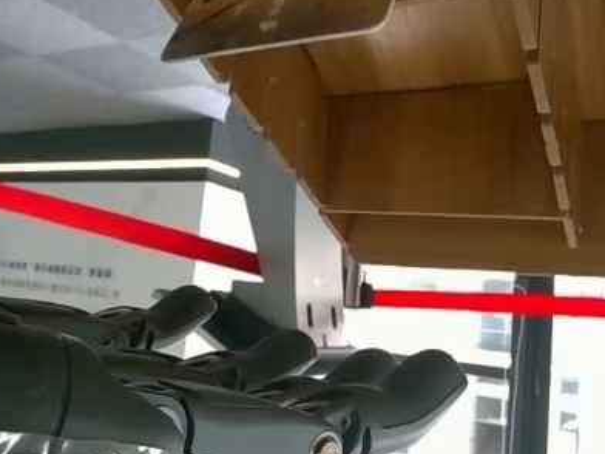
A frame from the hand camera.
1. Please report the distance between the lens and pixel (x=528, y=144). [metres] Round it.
Maybe 0.24 m.
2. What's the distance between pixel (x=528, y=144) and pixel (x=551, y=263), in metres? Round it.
Approximately 0.05 m.
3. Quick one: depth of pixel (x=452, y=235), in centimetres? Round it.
27 cm or so.
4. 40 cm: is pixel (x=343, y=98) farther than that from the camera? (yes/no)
no
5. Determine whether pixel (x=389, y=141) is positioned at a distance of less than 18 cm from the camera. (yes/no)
no
